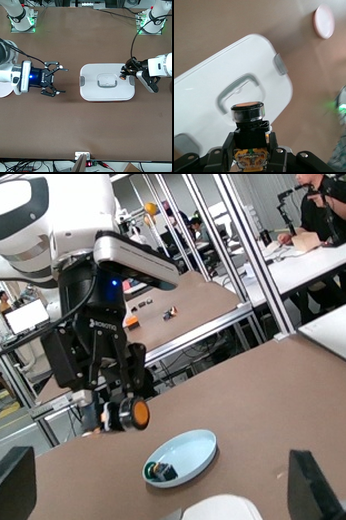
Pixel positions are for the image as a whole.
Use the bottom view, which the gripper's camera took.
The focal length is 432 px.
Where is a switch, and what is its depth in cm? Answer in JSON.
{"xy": [130, 413], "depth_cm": 49.7}
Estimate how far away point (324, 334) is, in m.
1.320
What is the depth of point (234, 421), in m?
1.060
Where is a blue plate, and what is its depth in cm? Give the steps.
Location: (179, 458)
Edges: (143, 478), (216, 442)
Size in pixels = √((216 − 143)² + (478 − 442)²) = 81 px
True size ≈ 18.0 cm
Depth = focal length × true size / size in pixels = 432 × 18.0 / 81 = 96.0 cm
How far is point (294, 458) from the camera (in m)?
0.141
